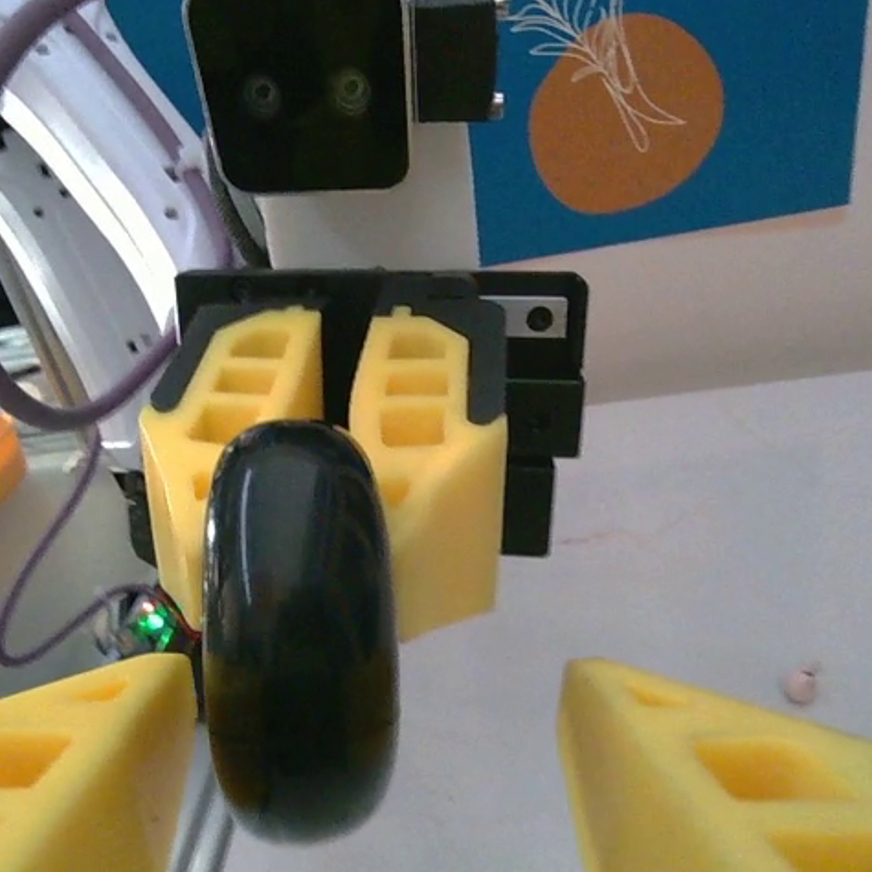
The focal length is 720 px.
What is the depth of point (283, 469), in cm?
8.5
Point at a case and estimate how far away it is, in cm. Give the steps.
Pixel: (300, 634)
Edges: (202, 631), (395, 631)
Apparent span = 395 - 202 = 193 px
Actual span ≈ 2.2 cm
Distance = focal length * actual span / apparent span = 720 * 2.2 / 193 = 8.2 cm
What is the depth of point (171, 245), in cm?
30.0
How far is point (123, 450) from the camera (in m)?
0.43
